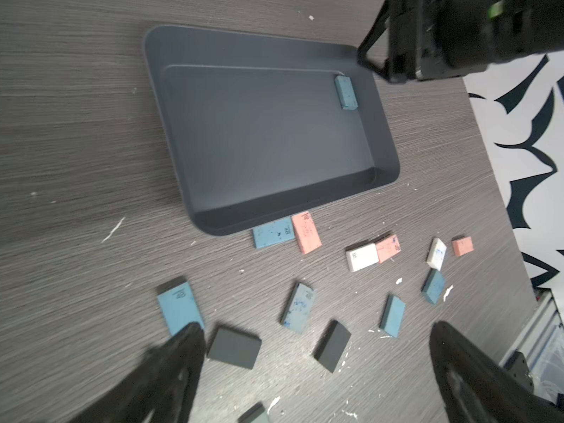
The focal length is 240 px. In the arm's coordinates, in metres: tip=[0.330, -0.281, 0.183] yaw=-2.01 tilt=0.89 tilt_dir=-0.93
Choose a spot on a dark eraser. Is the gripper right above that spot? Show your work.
Dark eraser: at (234, 348)
Where the gripper would land: (228, 301)
Offset right in the picture ≈ 0.008 m
Offset up in the picture ≈ -0.038 m
Picture right, in the arm's axes = (cos(yaw), sin(yaw)) = (cos(-2.01), sin(-2.01)) = (-0.425, -0.905)
Picture up, in the arm's axes = (-sin(yaw), cos(yaw)) = (0.905, -0.425)
Move = offset right × picture right + offset up × picture up = 0.008 × (-0.425, -0.905) + (-0.038) × (0.905, -0.425) = (-0.038, 0.009) m
Target = tip + move = (0.330, -0.281) + (-0.038, 0.009) = (0.292, -0.272) m
Distance to move = √((-0.038)² + 0.009²) = 0.039 m
Lined up (within 0.02 m)? 0.039 ≥ 0.02, so no
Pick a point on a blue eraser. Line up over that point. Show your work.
Blue eraser: at (343, 81)
Where the gripper would land: (228, 301)
Offset right in the picture ≈ 0.130 m
Offset up in the picture ≈ 0.279 m
Picture right, in the arm's axes = (cos(yaw), sin(yaw)) = (cos(-2.01), sin(-2.01)) = (-0.425, -0.905)
Picture up, in the arm's axes = (-sin(yaw), cos(yaw)) = (0.905, -0.425)
Move = offset right × picture right + offset up × picture up = 0.130 × (-0.425, -0.905) + 0.279 × (0.905, -0.425) = (0.197, -0.236) m
Target = tip + move = (0.330, -0.281) + (0.197, -0.236) = (0.527, -0.517) m
Distance to move = √(0.197² + (-0.236)²) = 0.307 m
Lined up before moving (within 0.02 m)? 0.307 ≥ 0.02, so no
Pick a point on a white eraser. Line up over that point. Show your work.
White eraser: at (361, 257)
Where the gripper would land: (228, 301)
Offset right in the picture ≈ 0.163 m
Offset up in the picture ≈ 0.044 m
Picture right, in the arm's axes = (cos(yaw), sin(yaw)) = (cos(-2.01), sin(-2.01)) = (-0.425, -0.905)
Picture up, in the arm's axes = (-sin(yaw), cos(yaw)) = (0.905, -0.425)
Move = offset right × picture right + offset up × picture up = 0.163 × (-0.425, -0.905) + 0.044 × (0.905, -0.425) = (-0.029, -0.166) m
Target = tip + move = (0.330, -0.281) + (-0.029, -0.166) = (0.301, -0.447) m
Distance to move = √((-0.029)² + (-0.166)²) = 0.169 m
Lined up before moving (within 0.02 m)? 0.169 ≥ 0.02, so no
